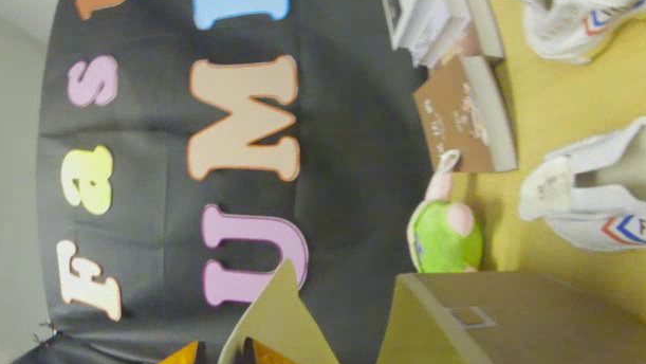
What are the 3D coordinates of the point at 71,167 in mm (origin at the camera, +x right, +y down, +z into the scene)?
(-819, -73, 928)

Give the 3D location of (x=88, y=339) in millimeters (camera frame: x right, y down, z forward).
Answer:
(-824, 669, 928)

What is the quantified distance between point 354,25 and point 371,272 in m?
0.74

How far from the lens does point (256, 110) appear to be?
0.89 metres

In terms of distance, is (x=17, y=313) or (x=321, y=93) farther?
(x=17, y=313)

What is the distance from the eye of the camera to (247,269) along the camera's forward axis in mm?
901

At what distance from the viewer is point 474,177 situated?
21.04 inches

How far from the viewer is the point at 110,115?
0.92 meters

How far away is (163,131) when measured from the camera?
35.66 inches

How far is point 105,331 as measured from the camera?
0.93m

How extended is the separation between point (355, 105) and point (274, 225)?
16.32 inches

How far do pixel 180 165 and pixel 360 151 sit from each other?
48.9 cm

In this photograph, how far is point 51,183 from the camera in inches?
37.14

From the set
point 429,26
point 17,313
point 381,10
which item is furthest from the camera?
point 17,313

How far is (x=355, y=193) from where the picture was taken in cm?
87.9

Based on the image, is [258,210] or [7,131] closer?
[258,210]

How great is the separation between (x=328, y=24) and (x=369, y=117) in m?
0.31

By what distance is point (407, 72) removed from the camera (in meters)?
0.84

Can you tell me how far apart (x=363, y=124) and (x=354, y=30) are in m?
0.29

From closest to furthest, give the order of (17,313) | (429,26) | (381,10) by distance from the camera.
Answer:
(429,26), (381,10), (17,313)

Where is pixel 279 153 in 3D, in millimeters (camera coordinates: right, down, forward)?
(-109, -83, 887)

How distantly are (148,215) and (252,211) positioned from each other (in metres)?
0.32

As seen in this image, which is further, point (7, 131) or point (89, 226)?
point (7, 131)
